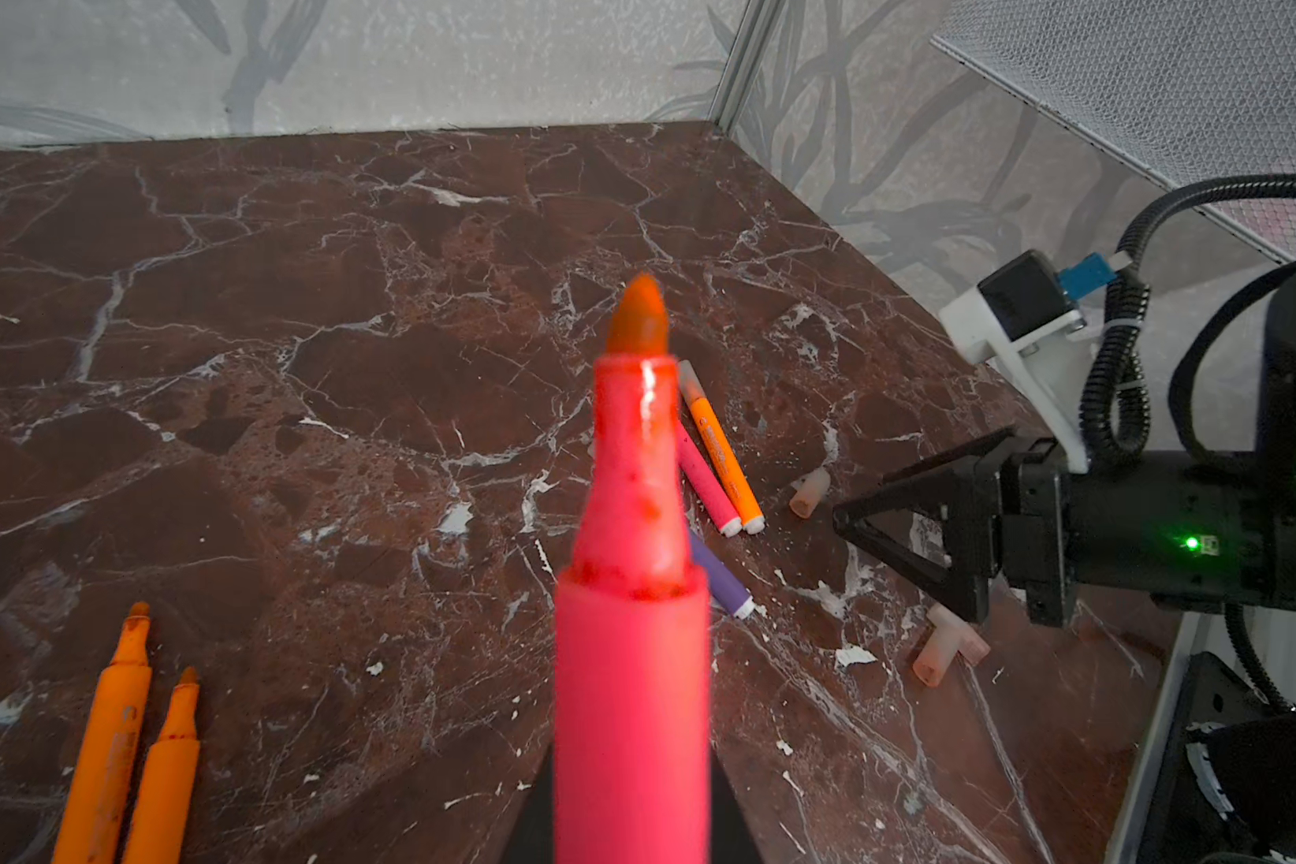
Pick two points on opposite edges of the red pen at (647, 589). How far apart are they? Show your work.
Actual size: about 1.3 cm
Opposite edges: (556, 589), (706, 590)
Size in pixels = sqrt((706 - 556)^2 + (590 - 589)^2) = 150 px
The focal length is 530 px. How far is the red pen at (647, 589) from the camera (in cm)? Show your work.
Depth = focal length * actual size / size in pixels = 530 * 1.3 / 150 = 4.6 cm
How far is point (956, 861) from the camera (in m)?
0.263
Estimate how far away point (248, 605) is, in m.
0.239
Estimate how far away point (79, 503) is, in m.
0.242
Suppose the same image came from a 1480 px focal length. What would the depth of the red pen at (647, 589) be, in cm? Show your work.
Depth = focal length * actual size / size in pixels = 1480 * 1.3 / 150 = 12.8 cm
